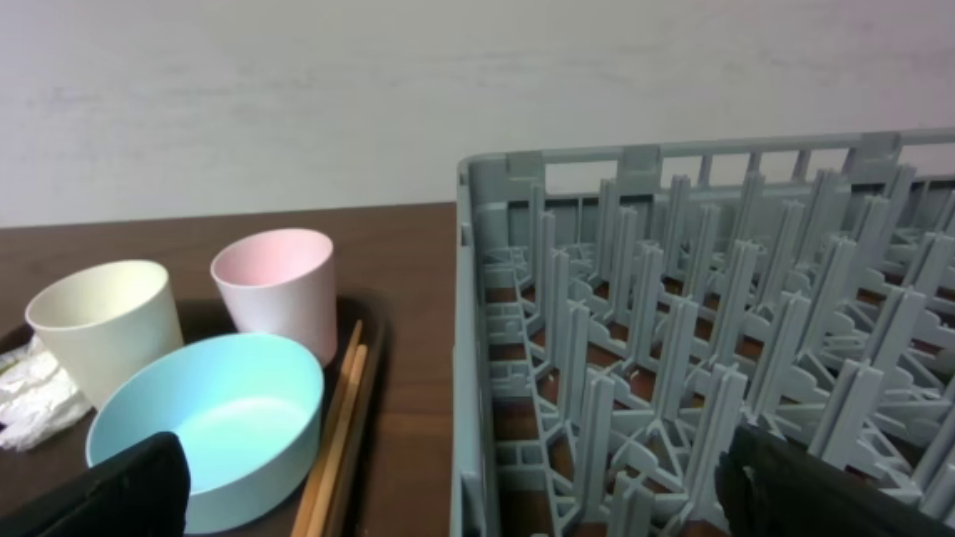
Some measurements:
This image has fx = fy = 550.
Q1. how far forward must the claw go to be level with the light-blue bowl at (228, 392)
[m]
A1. 0.203 meters.

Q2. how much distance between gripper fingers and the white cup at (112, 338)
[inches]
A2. 10.9 inches.

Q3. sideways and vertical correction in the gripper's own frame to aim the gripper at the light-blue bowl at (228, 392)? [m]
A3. 0.135 meters left, then 0.132 meters down.

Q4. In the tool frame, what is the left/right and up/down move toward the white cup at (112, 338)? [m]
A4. 0.186 meters left, then 0.084 meters down.

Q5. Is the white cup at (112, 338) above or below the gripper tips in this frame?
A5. Above.

